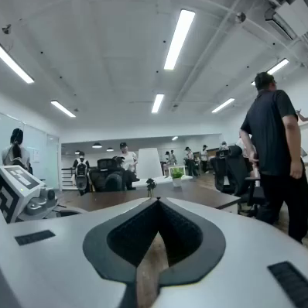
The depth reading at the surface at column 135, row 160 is 9 feet.
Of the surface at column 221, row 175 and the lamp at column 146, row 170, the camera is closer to the lamp at column 146, row 170.
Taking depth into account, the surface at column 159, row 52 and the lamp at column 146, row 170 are 10 feet apart.
